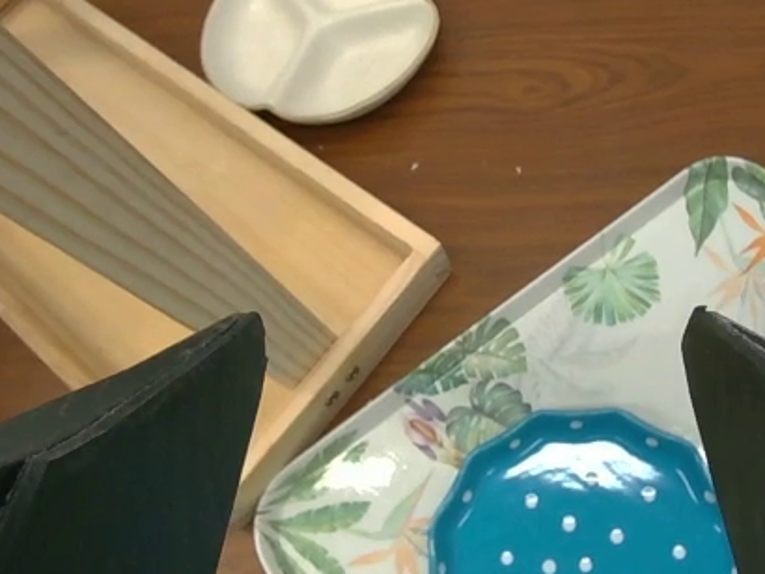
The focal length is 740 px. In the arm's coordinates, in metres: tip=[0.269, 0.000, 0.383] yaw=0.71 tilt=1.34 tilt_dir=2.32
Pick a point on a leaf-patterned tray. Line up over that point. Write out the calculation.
Leaf-patterned tray: pixel (723, 237)
Where the gripper would land: (560, 511)
Gap right in the image ≈ 0.128 m
Gap up in the image ≈ 0.188 m
Image right, in the arm's axes = (cos(yaw), sin(yaw)) = (cos(0.71), sin(0.71)) = (0.758, 0.652)
Image up, in the arm's axes = (-sin(yaw), cos(yaw)) = (-0.652, 0.758)
Move = gap right * image right + gap up * image up = 0.128 * (0.758, 0.652) + 0.188 * (-0.652, 0.758) = (-0.026, 0.226) m
Target = tip + move = (0.269, 0.000) + (-0.026, 0.226) = (0.243, 0.226) m
Distance to move = sqrt((-0.026)^2 + 0.226^2) = 0.227 m
Already lined up (within 0.02 m)? 0.227 >= 0.02, so no
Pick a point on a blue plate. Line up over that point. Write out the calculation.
Blue plate: pixel (583, 558)
Where the gripper would land: (560, 511)
Gap right in the image ≈ 0.013 m
Gap up in the image ≈ -0.028 m
Image right, in the arm's axes = (cos(yaw), sin(yaw)) = (cos(0.71), sin(0.71)) = (0.758, 0.652)
Image up, in the arm's axes = (-sin(yaw), cos(yaw)) = (-0.652, 0.758)
Move = gap right * image right + gap up * image up = 0.013 * (0.758, 0.652) + (-0.028) * (-0.652, 0.758) = (0.028, -0.013) m
Target = tip + move = (0.269, 0.000) + (0.028, -0.013) = (0.297, -0.013) m
Distance to move = sqrt(0.028^2 + (-0.013)^2) = 0.031 m
Already lined up (within 0.02 m)? 0.031 >= 0.02, so no
